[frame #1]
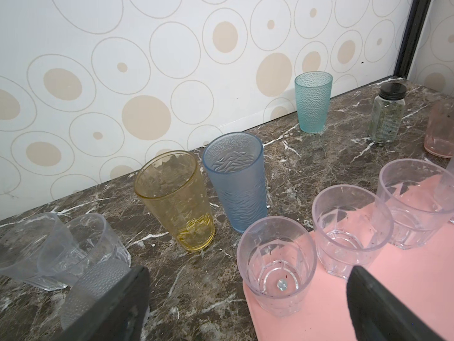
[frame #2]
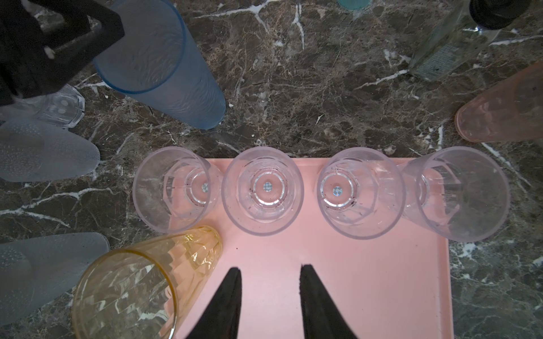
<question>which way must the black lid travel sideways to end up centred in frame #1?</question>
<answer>left</answer>
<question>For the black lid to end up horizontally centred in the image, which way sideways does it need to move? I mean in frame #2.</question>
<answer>left</answer>
